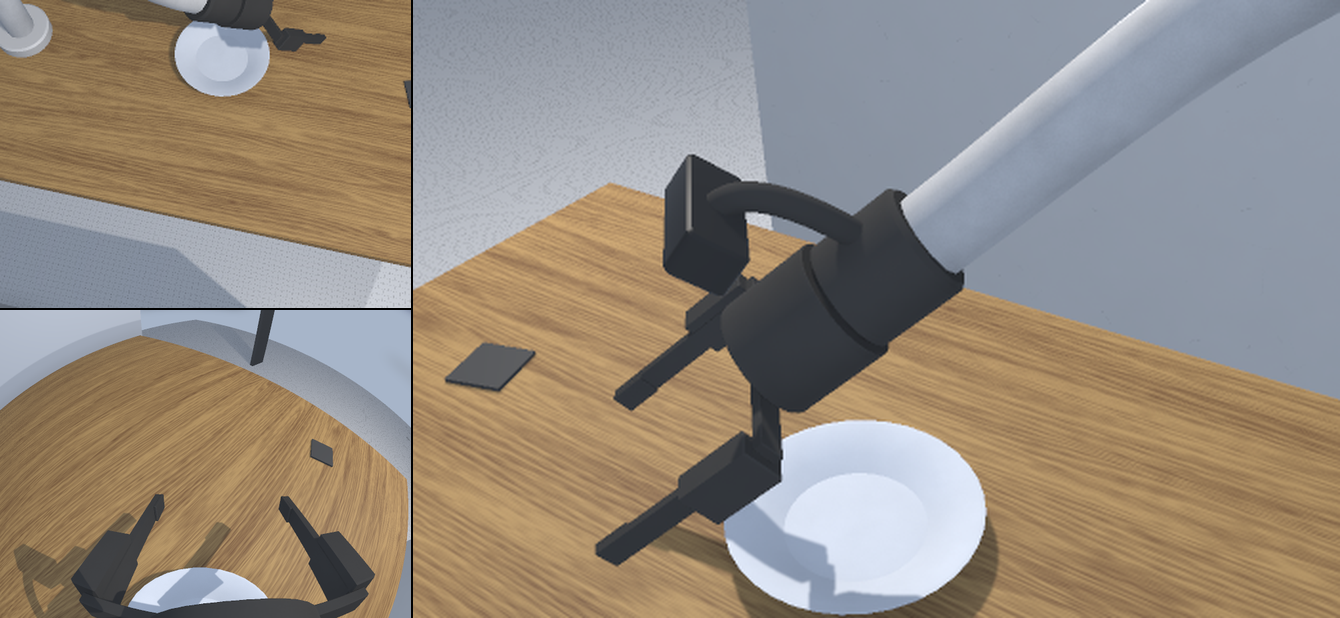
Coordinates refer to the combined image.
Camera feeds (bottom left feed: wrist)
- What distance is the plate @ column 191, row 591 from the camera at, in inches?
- 5.8 in.
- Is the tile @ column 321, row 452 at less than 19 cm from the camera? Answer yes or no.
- no
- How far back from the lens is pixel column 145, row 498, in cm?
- Roughly 21.3 cm.
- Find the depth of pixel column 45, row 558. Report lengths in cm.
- Close to 14.7 cm.
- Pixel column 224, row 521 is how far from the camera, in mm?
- Estimated at 202 mm.
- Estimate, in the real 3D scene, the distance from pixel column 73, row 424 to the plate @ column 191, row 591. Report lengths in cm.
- Best guess: 34.3 cm.
